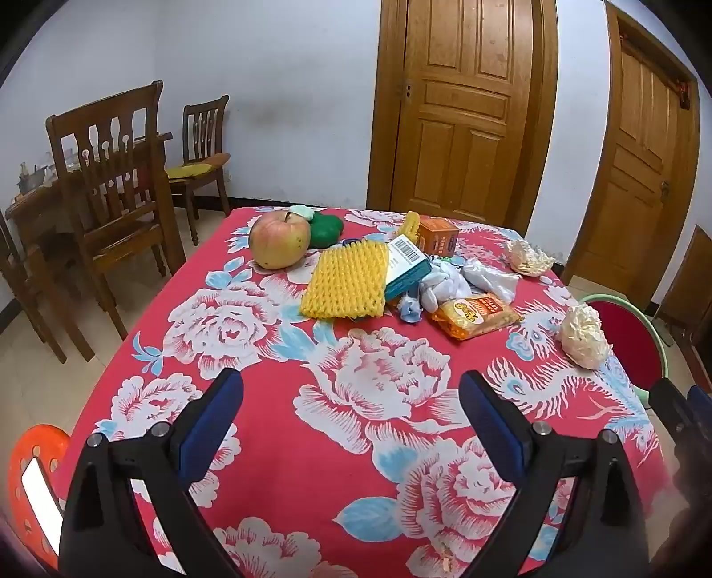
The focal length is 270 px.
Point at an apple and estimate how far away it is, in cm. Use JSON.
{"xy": [280, 235], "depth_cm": 28.5}
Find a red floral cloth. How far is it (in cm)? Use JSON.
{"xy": [352, 464], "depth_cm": 15.1}
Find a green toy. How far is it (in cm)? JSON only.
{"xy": [327, 227], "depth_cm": 37.2}
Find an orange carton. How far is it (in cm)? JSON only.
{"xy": [436, 233], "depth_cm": 33.8}
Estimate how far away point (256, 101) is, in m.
1.360
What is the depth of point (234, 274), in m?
0.315
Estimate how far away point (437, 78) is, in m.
1.213
